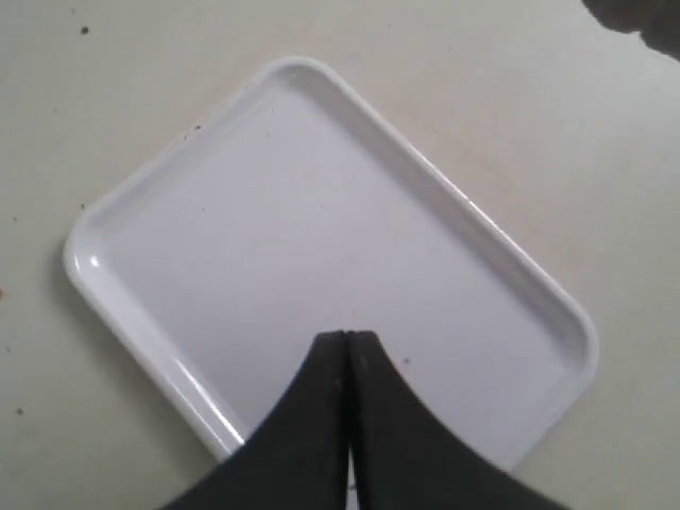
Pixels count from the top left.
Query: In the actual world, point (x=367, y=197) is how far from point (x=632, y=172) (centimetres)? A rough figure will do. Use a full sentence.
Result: The distance from point (x=367, y=197) to point (x=632, y=172) is 17 centimetres.
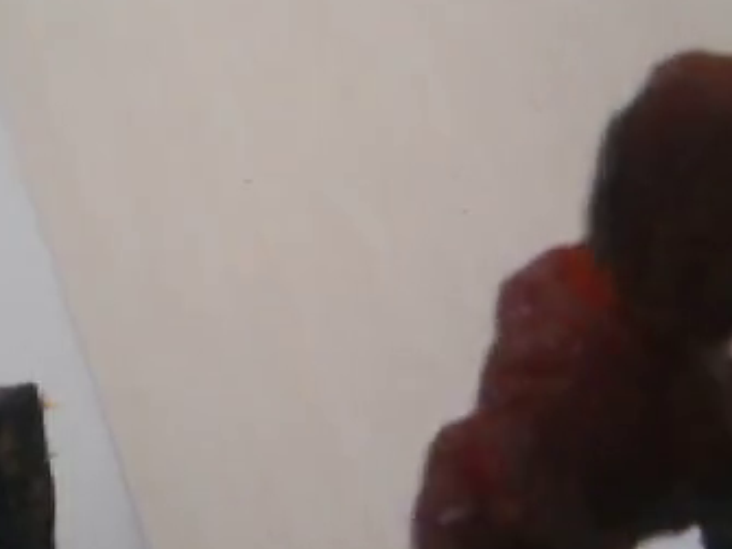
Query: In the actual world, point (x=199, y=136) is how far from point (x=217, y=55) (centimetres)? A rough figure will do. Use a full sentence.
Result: The distance from point (x=199, y=136) to point (x=217, y=55) is 3 centimetres.
